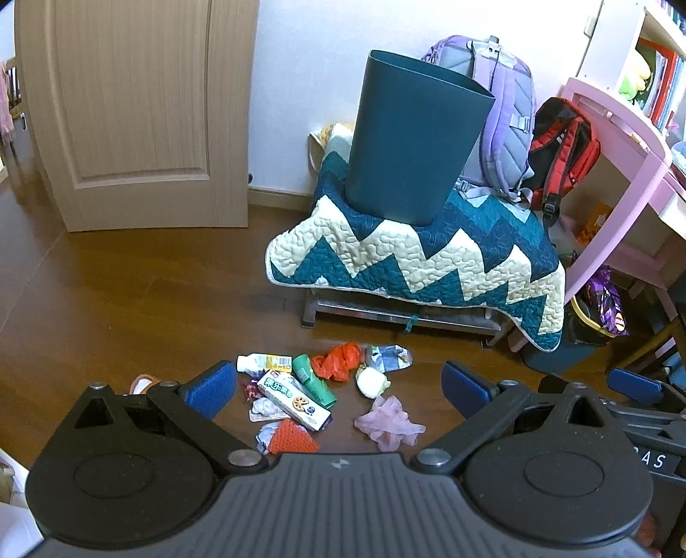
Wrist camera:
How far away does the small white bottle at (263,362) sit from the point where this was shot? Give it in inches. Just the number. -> 29.0
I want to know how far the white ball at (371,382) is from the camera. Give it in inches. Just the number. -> 30.3
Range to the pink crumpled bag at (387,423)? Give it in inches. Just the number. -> 26.0
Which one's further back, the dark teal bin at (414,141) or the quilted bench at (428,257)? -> quilted bench
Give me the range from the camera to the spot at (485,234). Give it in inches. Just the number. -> 25.3
